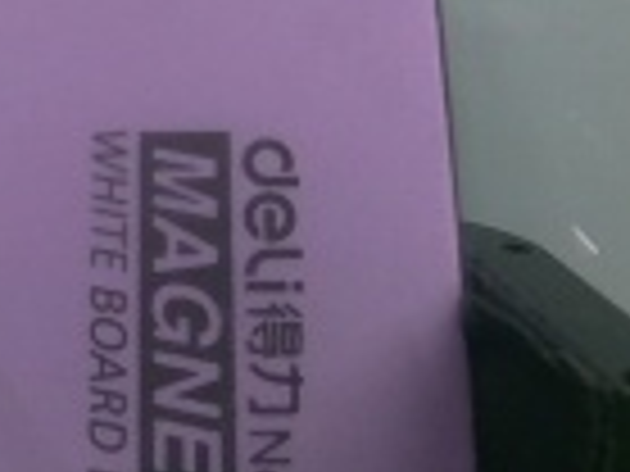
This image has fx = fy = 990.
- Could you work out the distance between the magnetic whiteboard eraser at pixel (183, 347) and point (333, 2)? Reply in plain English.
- Straight line: 3.3 centimeters.
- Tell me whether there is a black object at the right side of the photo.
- Yes, a black object is visible at the lower right.
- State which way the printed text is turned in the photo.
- Sideways, reading top to bottom
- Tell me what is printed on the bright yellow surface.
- The printed surface is purple, not yellow, and it shows "deli", "WHITE BOARD" and the partly visible "MAGNE".
